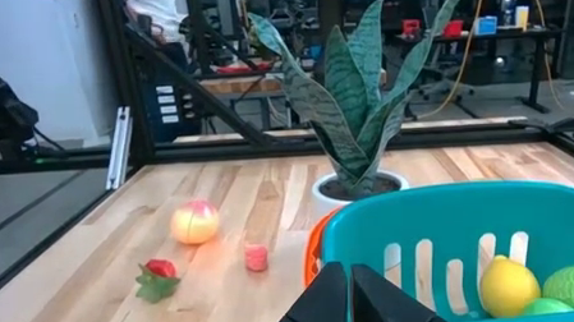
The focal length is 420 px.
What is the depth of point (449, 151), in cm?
68.0
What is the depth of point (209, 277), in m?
0.42
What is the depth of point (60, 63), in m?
3.14
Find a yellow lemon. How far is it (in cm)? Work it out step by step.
Pixel: (508, 286)
Edge pixels: (485, 308), (526, 268)
Size in the image = √((526 − 485)² + (308 − 268)²) = 57 px
Real size ≈ 4.0 cm
Distance from the camera = focal length × real size ÷ size in the image = 420 × 4.0 ÷ 57 = 29.5 cm
